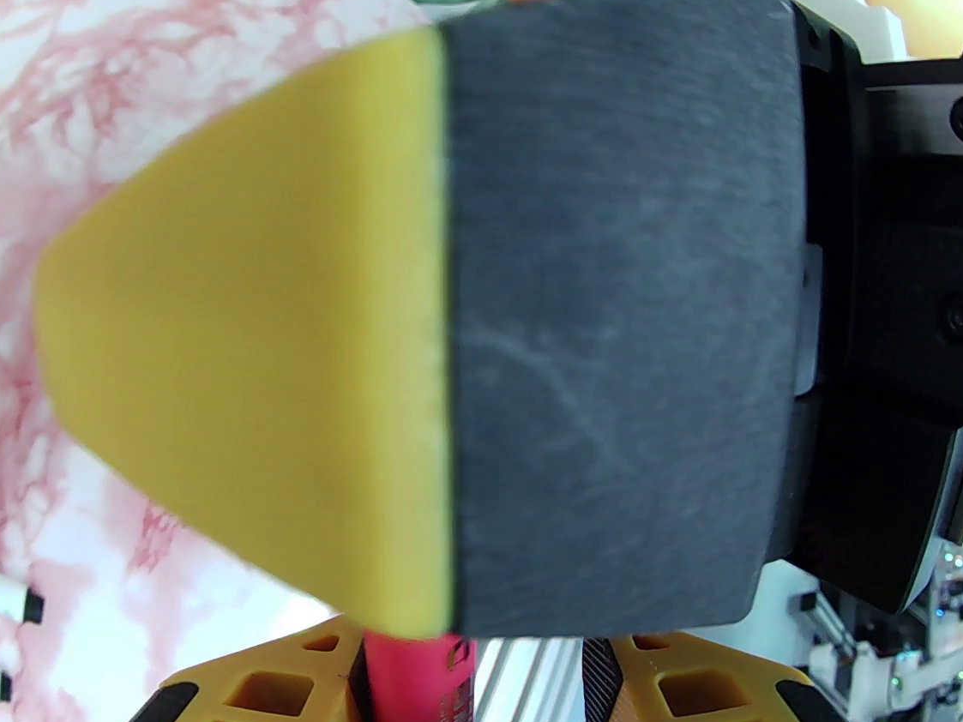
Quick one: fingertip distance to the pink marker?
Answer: 0.029m
